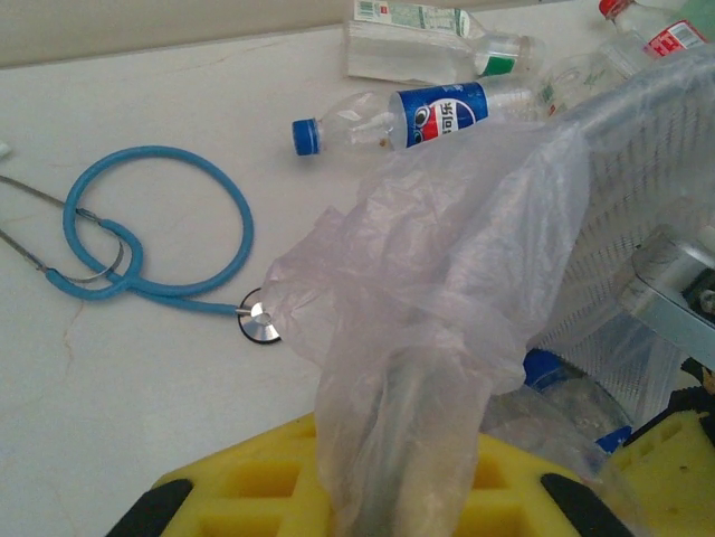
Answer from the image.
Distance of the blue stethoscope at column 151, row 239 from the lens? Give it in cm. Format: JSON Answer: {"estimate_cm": 36.9}
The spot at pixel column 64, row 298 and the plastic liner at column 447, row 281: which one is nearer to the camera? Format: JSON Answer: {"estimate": "plastic liner at column 447, row 281"}
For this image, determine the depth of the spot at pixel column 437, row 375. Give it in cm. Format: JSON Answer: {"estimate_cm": 7.0}
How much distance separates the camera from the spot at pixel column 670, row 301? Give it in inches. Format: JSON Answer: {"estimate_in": 4.1}
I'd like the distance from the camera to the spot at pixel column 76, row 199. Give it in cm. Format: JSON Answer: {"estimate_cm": 36.6}
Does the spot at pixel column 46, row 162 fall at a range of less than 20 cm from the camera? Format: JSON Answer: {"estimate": false}
